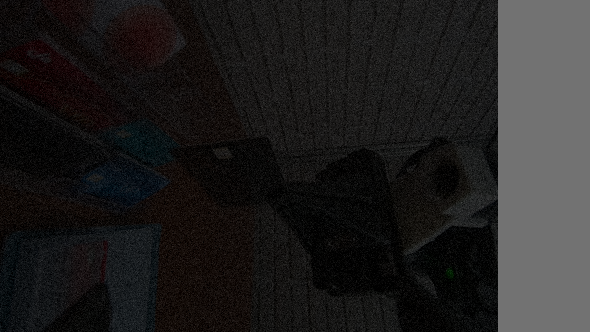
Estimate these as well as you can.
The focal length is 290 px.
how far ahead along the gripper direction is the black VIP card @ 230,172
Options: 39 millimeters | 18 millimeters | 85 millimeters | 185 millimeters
85 millimeters
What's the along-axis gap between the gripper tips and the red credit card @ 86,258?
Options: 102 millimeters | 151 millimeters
102 millimeters
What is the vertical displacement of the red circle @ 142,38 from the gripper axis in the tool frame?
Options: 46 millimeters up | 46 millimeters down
46 millimeters up
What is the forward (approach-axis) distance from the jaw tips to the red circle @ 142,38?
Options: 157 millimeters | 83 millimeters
157 millimeters
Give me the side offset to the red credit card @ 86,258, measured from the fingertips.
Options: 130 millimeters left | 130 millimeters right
130 millimeters left
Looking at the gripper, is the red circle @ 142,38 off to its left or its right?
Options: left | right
left
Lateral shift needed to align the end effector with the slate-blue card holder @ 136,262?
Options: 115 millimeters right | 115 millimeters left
115 millimeters left
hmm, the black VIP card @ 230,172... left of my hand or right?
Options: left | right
left
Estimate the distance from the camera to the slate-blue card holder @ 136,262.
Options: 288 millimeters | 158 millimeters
288 millimeters
